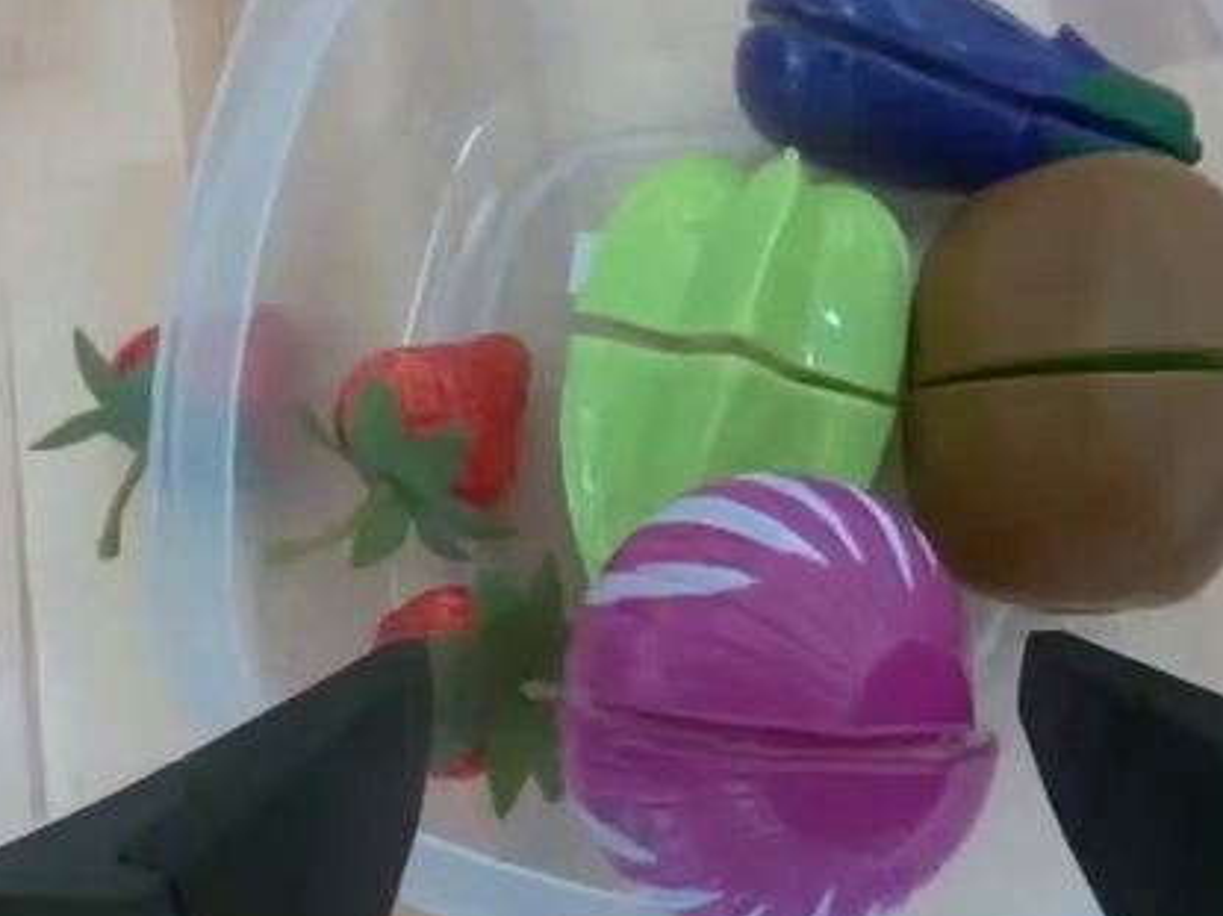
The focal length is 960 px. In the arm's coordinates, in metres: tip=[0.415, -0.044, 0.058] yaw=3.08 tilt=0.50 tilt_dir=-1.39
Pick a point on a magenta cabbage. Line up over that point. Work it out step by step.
Magenta cabbage: at (770, 702)
Spot straight below the gripper: (734, 670)
Gap right in the image ~ 0.004 m
Gap up in the image ~ -0.003 m
Image right, in the arm's axes = (cos(yaw), sin(yaw)) = (cos(3.08), sin(3.08)) = (-0.998, 0.062)
Image up, in the arm's axes = (-sin(yaw), cos(yaw)) = (-0.062, -0.998)
Move = gap right * image right + gap up * image up = 0.004 * (-0.998, 0.062) + (-0.003) * (-0.062, -0.998) = (-0.004, 0.003) m
Goal = tip + move = (0.415, -0.044) + (-0.004, 0.003) = (0.411, -0.041) m
Distance to move = sqrt((-0.004)**2 + 0.003**2) = 0.005 m
Lined up to begin with (within 0.02 m)? 0.005 < 0.02, so yes
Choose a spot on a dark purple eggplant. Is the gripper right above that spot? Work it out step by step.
Dark purple eggplant: at (947, 78)
Spot straight below the gripper: (734, 670)
Gap right in the image ~ 0.032 m
Gap up in the image ~ 0.088 m
Image right, in the arm's axes = (cos(yaw), sin(yaw)) = (cos(3.08), sin(3.08)) = (-0.998, 0.062)
Image up, in the arm's axes = (-sin(yaw), cos(yaw)) = (-0.062, -0.998)
Move = gap right * image right + gap up * image up = 0.032 * (-0.998, 0.062) + 0.088 * (-0.062, -0.998) = (-0.037, -0.086) m
Goal = tip + move = (0.415, -0.044) + (-0.037, -0.086) = (0.378, -0.130) m
Distance to move = sqrt((-0.037)**2 + (-0.086)**2) = 0.094 m
Lined up (within 0.02 m)? 0.094 >= 0.02, so no
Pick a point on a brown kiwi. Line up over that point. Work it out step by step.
Brown kiwi: at (1094, 381)
Spot straight below the gripper: (734, 670)
Gap right in the image ~ 0.045 m
Gap up in the image ~ 0.036 m
Image right, in the arm's axes = (cos(yaw), sin(yaw)) = (cos(3.08), sin(3.08)) = (-0.998, 0.062)
Image up, in the arm's axes = (-sin(yaw), cos(yaw)) = (-0.062, -0.998)
Move = gap right * image right + gap up * image up = 0.045 * (-0.998, 0.062) + 0.036 * (-0.062, -0.998) = (-0.047, -0.033) m
Goal = tip + move = (0.415, -0.044) + (-0.047, -0.033) = (0.368, -0.077) m
Distance to move = sqrt((-0.047)**2 + (-0.033)**2) = 0.057 m
Lined up to begin with (within 0.02 m)? 0.057 >= 0.02, so no
